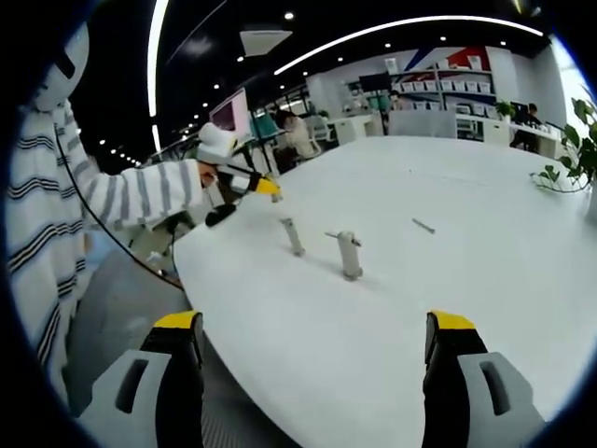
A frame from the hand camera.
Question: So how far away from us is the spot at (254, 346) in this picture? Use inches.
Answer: 7.5 inches

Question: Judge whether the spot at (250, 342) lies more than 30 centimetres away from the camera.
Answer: Nope

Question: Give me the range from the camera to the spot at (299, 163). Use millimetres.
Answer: 2566 millimetres

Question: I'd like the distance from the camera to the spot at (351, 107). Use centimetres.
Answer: 410.6 centimetres

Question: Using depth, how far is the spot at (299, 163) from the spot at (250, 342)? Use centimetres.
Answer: 256.8 centimetres

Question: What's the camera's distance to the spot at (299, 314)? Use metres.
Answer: 0.219 metres

